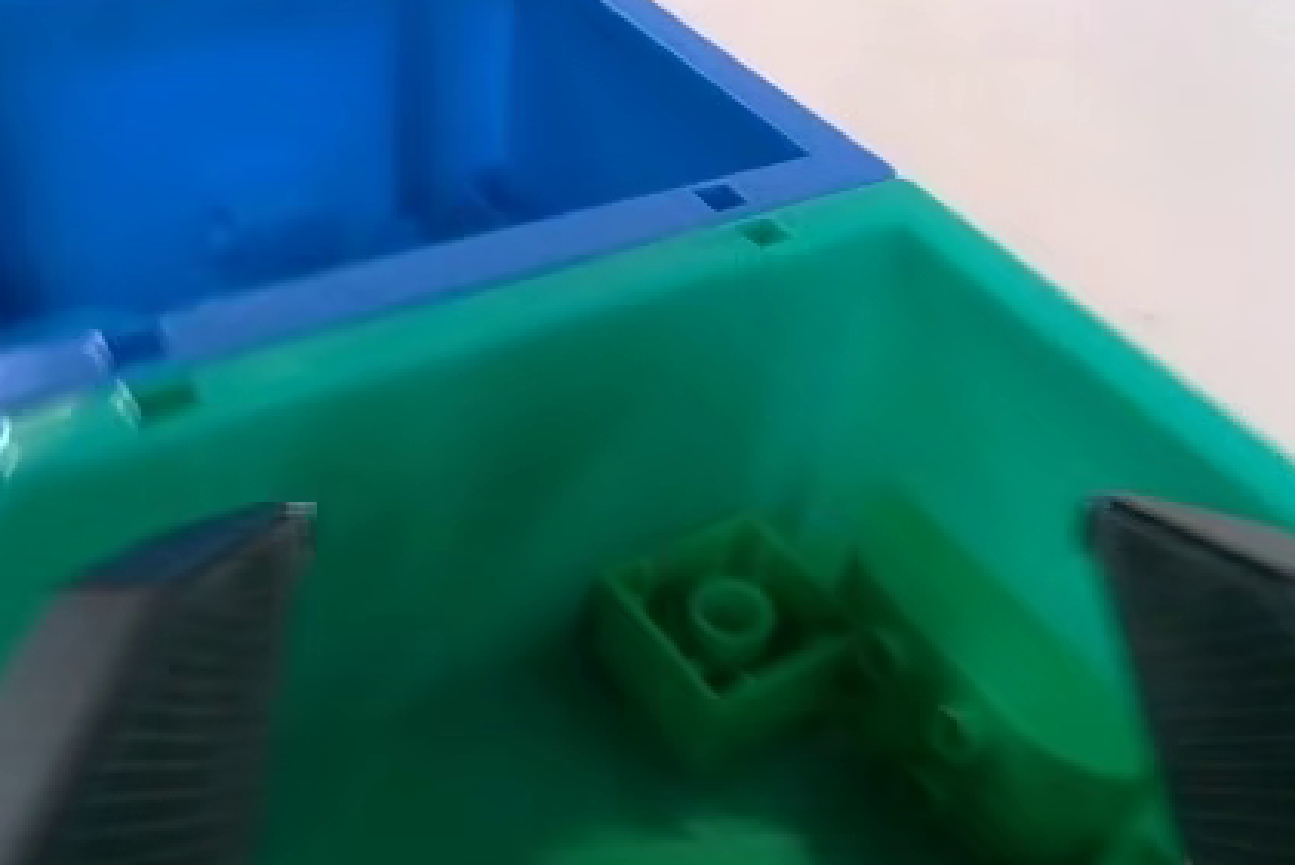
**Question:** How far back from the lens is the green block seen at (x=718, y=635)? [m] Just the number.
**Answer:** 0.192

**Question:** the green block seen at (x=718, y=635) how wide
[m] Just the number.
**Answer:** 0.037

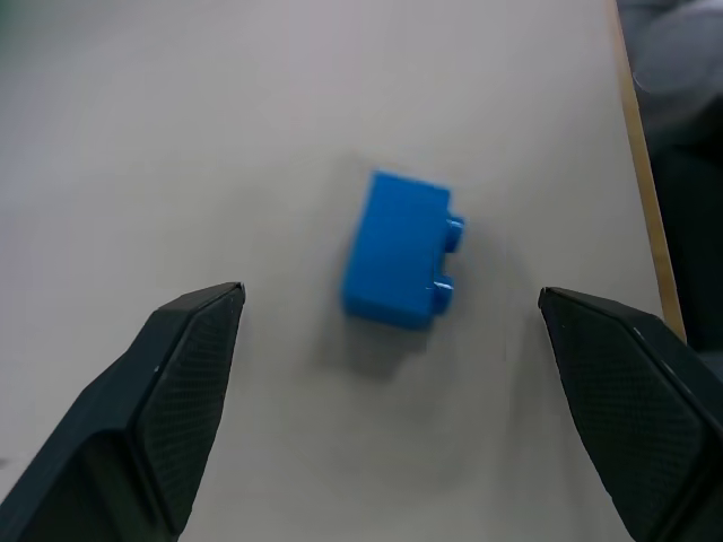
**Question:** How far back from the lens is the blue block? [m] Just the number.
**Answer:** 0.102

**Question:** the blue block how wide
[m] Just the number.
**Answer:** 0.021

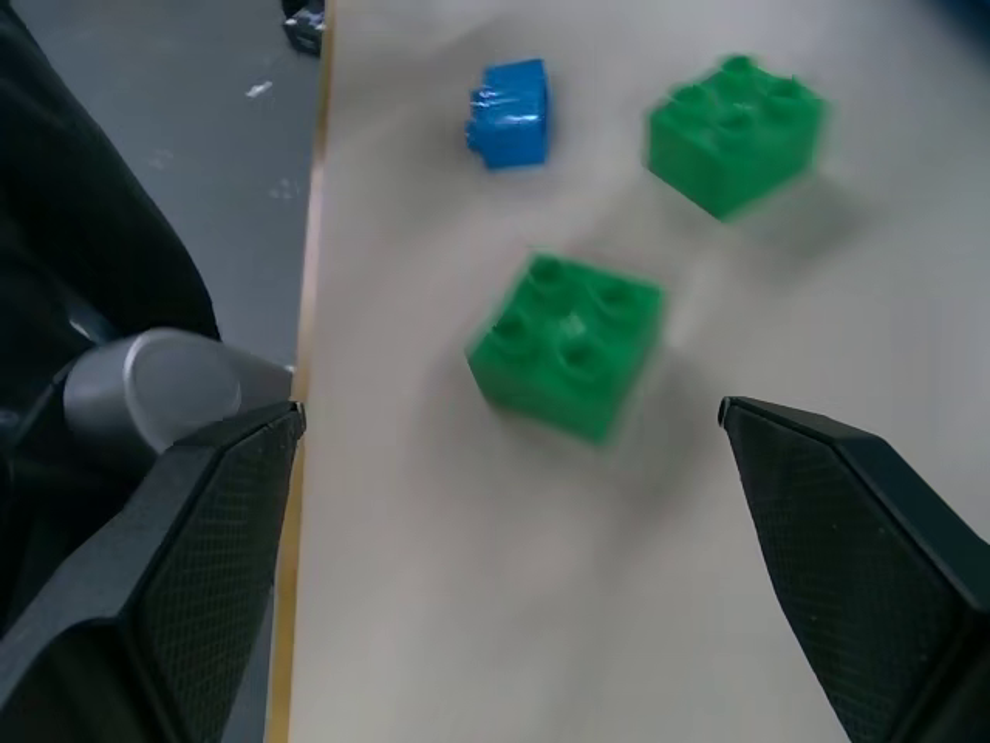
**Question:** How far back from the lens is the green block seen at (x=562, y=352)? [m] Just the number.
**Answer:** 0.132

